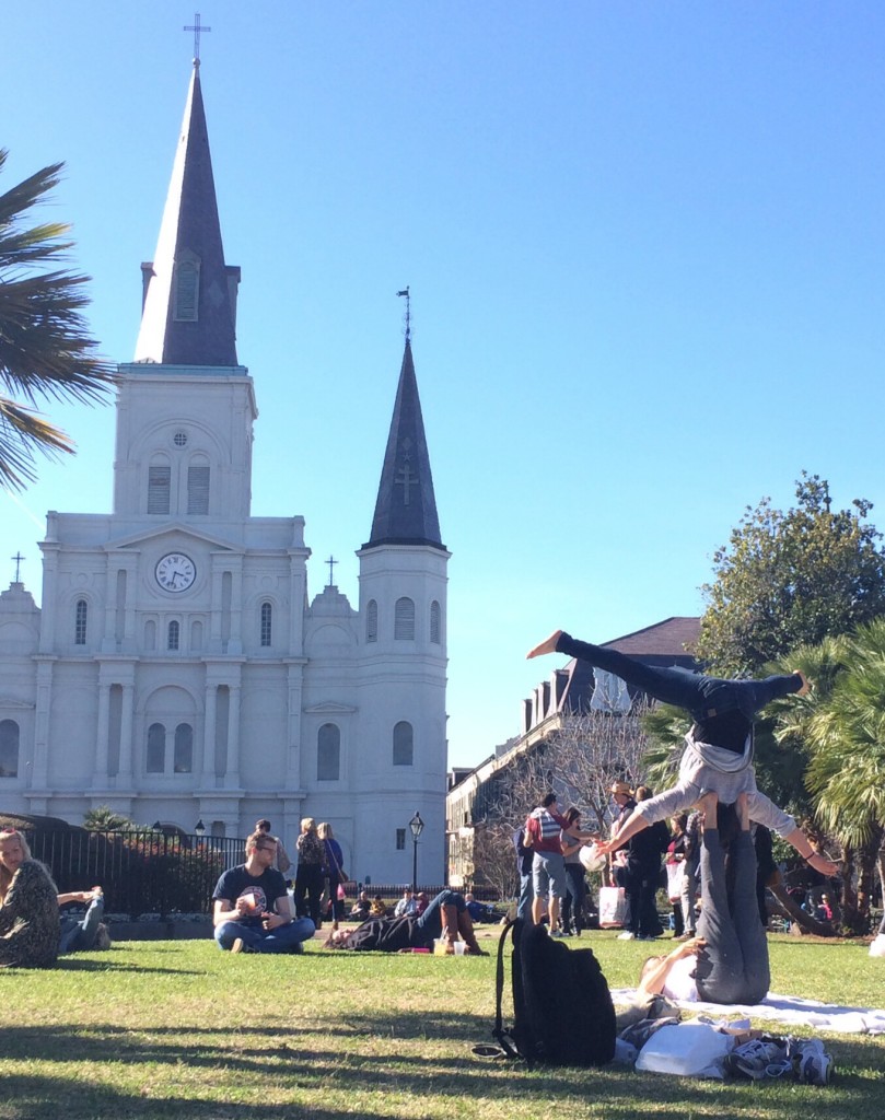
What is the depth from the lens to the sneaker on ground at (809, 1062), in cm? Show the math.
Opposite edges: (812, 1038), (812, 1084)
True size across the view ≈ 18.9 cm
Size in pixels = 1084 − 1038 = 46 px
Focal length ≈ 1530 px
Distance from the camera = focal length × true size / size in pixels = 1530 × 18.9 / 46 = 628.6 cm
